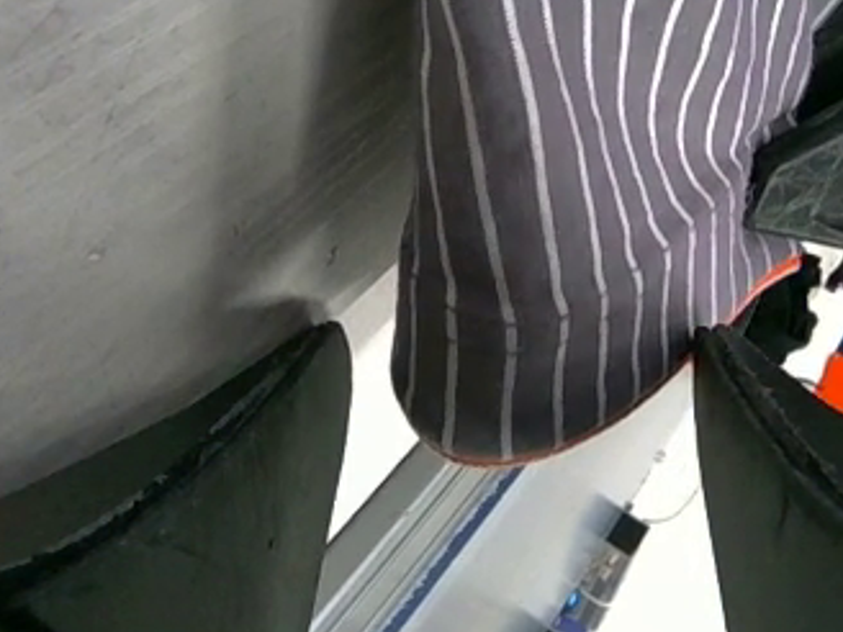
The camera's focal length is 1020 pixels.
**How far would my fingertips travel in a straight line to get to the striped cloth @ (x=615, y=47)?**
1.8 inches.

